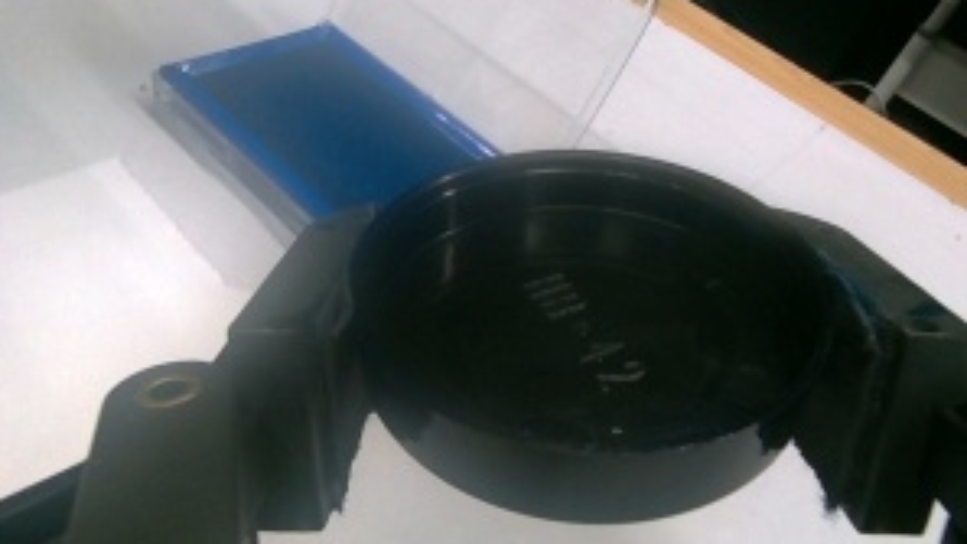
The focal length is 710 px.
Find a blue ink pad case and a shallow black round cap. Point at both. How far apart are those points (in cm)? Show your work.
Blue ink pad case: at (307, 118), depth ≈ 27.8 cm
Shallow black round cap: at (590, 298), depth ≈ 11.0 cm
Gap in the image plane ≈ 10.8 cm
Depth gap = 27.8 − 11.0 = 16.8 cm
Total distance = √(gap in the image plane² + depth gap²) = √(10.8² + 16.8²) = 20.0 cm
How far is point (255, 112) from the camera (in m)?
0.273
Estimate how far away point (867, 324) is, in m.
0.078
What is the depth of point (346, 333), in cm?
8.2
